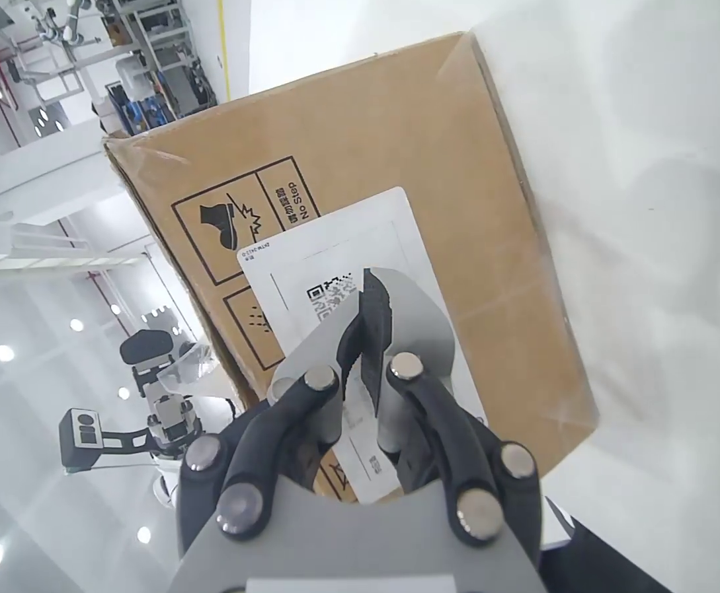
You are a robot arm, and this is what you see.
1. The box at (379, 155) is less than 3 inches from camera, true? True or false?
False
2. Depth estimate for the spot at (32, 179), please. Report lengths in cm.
It's roughly 312.0 centimeters from the lens.
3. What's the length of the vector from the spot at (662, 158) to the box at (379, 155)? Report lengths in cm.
It comes to 10.1 centimeters.
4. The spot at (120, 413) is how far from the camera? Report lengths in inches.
The camera is 193.7 inches from the spot at (120, 413).
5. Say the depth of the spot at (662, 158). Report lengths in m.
Roughly 0.096 meters from the viewpoint.
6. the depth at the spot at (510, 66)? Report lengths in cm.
That's 13.2 centimeters.
